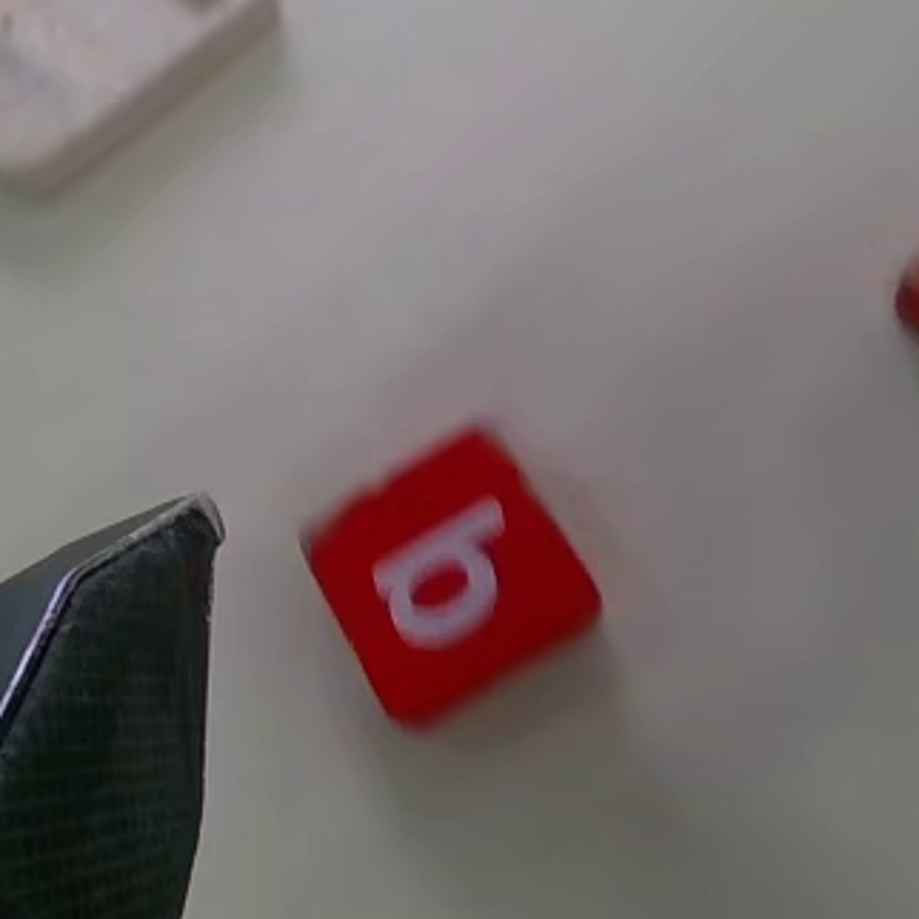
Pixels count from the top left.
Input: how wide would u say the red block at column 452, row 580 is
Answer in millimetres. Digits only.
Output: 30
